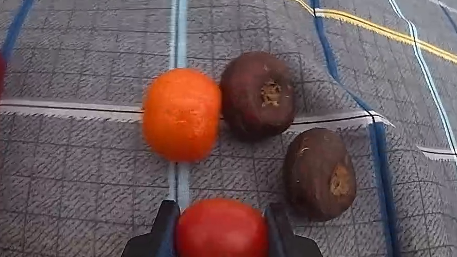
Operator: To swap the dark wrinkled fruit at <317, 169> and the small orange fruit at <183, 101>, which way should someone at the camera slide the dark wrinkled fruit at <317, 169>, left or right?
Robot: left
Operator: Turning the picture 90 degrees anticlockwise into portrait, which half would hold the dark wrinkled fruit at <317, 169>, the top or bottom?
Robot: top
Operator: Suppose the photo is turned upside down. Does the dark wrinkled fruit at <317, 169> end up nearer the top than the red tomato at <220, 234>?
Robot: no
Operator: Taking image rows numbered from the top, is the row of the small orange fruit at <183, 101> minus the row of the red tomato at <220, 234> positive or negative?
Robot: negative
